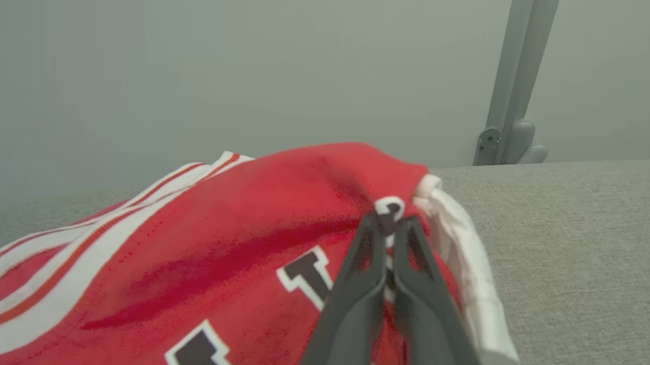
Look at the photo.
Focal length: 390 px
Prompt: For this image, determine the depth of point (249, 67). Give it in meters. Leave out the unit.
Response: 0.476

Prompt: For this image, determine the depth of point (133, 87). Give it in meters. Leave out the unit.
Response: 0.479

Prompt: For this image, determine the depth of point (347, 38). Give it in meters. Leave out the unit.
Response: 0.464

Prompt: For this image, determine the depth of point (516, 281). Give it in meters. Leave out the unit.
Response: 0.193

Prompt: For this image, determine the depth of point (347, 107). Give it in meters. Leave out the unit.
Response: 0.517

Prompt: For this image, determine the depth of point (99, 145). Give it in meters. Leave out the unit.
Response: 0.522

